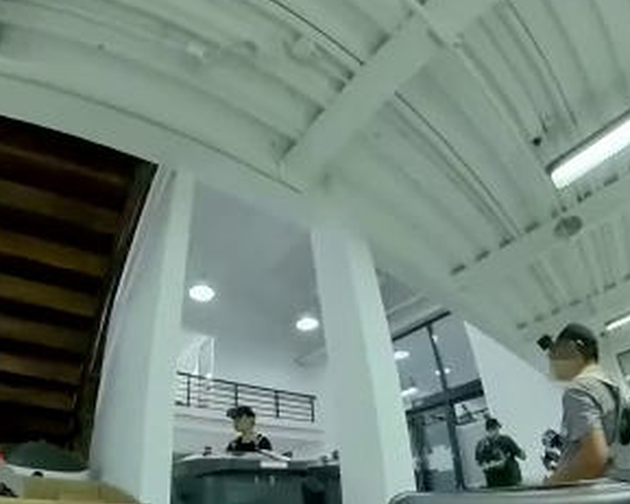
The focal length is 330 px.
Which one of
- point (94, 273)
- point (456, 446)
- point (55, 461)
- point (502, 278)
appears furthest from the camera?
point (456, 446)

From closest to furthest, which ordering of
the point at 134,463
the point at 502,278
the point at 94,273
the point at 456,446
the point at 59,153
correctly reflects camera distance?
the point at 134,463
the point at 59,153
the point at 94,273
the point at 502,278
the point at 456,446

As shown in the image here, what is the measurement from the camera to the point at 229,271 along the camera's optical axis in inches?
225.03

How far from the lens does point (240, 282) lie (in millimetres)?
5976

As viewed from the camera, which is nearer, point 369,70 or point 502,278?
point 369,70

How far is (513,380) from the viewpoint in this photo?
200.06 inches

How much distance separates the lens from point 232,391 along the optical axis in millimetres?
6573

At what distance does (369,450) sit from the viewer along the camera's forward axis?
1.131 m

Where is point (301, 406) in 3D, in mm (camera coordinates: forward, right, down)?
(7144, -213, 3581)

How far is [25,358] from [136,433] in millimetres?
1481

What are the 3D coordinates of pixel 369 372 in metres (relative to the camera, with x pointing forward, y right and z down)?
(1.306, 0.238, 0.479)

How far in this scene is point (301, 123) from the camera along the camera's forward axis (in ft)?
5.955

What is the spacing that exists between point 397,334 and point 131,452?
6572 mm

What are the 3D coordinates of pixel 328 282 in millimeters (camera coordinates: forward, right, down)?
(1748, 70, 155)

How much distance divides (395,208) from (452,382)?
4907 mm

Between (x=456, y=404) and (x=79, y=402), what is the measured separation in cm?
620.9

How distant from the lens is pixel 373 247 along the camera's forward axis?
7.293 feet

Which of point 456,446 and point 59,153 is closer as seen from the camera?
point 59,153

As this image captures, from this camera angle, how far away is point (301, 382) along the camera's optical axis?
24.951 ft

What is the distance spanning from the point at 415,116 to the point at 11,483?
7.520 feet

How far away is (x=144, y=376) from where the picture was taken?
3.052 ft

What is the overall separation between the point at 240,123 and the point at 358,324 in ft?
3.872

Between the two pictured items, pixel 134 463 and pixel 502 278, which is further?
pixel 502 278
